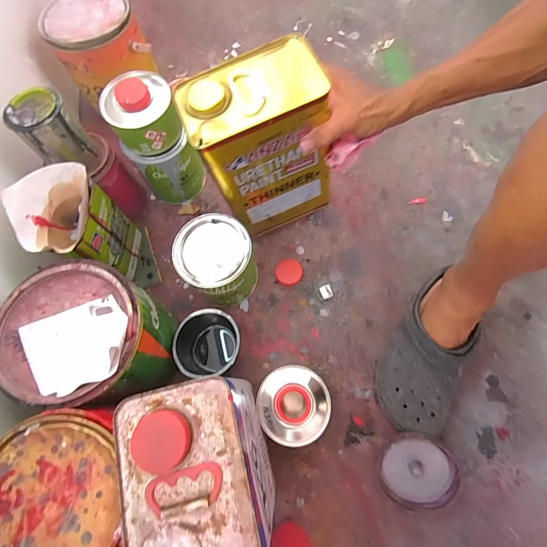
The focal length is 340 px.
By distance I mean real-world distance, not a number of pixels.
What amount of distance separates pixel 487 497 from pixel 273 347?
0.364m

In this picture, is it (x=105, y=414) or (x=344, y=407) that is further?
(x=344, y=407)

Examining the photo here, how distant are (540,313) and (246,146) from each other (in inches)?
21.63

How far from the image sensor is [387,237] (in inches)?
24.24

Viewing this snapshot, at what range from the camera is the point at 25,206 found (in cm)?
43.0

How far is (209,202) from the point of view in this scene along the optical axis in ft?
2.130

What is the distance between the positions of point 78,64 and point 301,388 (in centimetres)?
65.8

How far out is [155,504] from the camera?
0.286 meters

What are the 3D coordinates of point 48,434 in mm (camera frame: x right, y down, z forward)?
(-218, 155, 341)

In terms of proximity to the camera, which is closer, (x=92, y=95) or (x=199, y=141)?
(x=199, y=141)

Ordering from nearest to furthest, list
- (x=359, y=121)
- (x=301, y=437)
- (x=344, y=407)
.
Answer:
(x=359, y=121) < (x=301, y=437) < (x=344, y=407)

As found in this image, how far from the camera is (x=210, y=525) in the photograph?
0.925ft

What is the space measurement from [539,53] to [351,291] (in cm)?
38.1

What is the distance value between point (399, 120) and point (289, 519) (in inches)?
21.87

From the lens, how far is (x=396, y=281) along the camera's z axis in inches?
23.17

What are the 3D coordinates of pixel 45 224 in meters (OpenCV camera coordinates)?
(-0.299, -0.065, 0.451)

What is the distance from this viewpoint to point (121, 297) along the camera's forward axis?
15.92 inches

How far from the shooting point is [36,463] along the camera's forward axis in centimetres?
34.1

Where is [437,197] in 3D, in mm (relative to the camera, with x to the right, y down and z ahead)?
(305, -143, 631)

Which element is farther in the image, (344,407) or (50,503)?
(344,407)

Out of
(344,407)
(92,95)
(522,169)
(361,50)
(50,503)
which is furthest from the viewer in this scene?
(361,50)

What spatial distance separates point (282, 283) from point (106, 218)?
11.39 inches

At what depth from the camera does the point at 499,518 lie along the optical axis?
48.9 centimetres
